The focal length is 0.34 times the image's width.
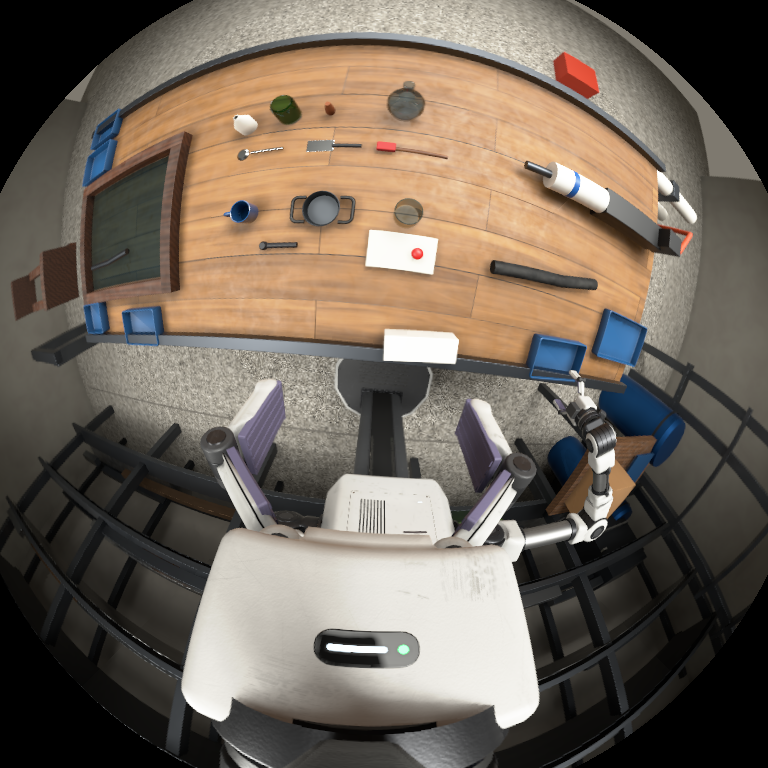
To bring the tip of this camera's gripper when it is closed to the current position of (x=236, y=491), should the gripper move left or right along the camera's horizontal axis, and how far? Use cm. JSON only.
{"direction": "left", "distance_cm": 4.5}

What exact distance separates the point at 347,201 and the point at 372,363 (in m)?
0.928

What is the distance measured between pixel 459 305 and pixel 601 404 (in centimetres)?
215.1

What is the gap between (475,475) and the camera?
0.360 ft

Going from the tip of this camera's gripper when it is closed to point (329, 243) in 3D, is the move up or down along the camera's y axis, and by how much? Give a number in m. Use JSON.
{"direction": "up", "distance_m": 0.387}

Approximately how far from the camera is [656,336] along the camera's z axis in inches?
59.81

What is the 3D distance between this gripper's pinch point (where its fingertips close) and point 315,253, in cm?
63.2

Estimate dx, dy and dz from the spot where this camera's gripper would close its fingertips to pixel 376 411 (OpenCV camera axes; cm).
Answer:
(-3.2, 12.6, 115.9)

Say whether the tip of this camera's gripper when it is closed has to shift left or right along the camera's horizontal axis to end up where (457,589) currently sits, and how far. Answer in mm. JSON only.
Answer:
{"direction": "right", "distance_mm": 21}

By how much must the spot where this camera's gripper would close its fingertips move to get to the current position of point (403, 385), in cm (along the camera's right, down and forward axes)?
(11.7, -0.4, 133.4)

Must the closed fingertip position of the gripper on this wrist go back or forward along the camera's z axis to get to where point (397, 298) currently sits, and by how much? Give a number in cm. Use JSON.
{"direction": "forward", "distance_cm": 54.7}

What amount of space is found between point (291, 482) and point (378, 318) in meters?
2.090

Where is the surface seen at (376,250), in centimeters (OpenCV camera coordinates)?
(-1.9, -34.5, 60.8)

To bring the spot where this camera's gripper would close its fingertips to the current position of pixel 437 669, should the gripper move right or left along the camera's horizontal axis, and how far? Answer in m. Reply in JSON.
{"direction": "right", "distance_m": 0.016}

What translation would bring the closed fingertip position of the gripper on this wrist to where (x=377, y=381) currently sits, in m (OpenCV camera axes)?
(-0.031, -0.027, 1.323)

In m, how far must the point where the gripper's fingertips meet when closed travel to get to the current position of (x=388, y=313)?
0.604

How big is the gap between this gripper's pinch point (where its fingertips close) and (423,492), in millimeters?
572

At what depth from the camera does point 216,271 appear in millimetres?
622

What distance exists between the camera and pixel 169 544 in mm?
1503

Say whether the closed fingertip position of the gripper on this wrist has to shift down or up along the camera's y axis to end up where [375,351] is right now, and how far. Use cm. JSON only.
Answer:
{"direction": "up", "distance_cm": 10.3}
